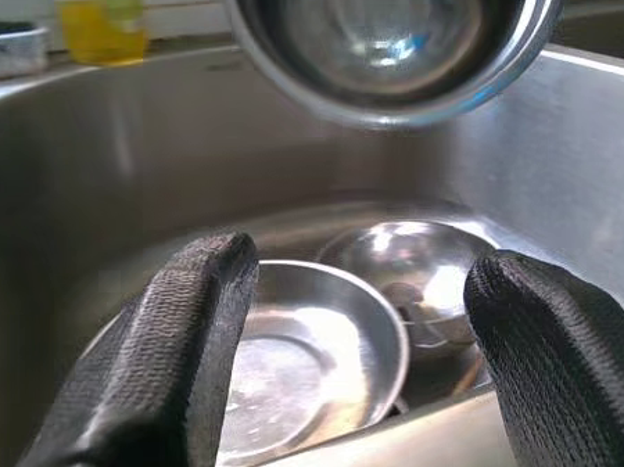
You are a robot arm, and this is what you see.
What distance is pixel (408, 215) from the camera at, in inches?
23.2 inches.
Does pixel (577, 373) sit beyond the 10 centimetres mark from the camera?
No
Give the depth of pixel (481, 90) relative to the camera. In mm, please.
Close to 219 millimetres.
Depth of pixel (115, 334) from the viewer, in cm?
It's 6.8 centimetres away.
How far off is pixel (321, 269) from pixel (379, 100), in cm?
Roughly 20.3 centimetres.
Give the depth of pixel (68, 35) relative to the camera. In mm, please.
Roughly 479 millimetres.
